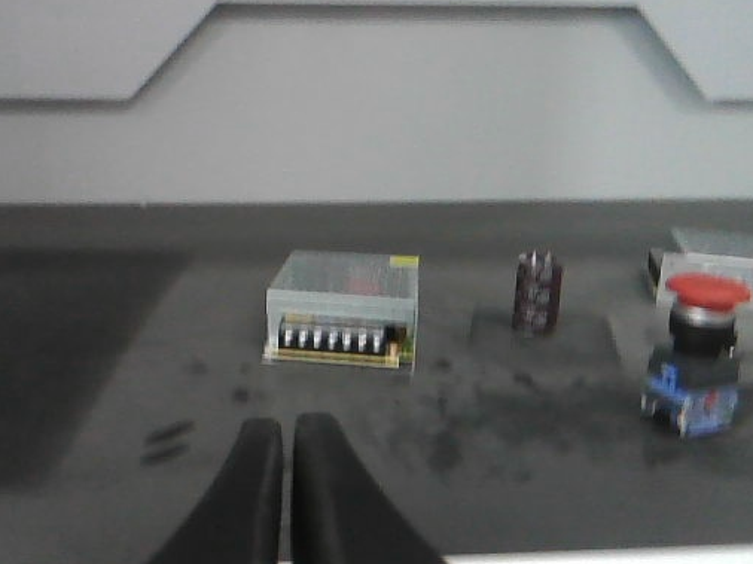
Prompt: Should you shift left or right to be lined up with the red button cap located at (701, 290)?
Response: right

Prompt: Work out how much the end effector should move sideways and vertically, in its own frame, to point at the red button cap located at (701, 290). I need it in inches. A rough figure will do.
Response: 8in to the right / 3in down

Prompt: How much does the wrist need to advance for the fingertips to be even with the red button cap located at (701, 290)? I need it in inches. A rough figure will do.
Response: 10in

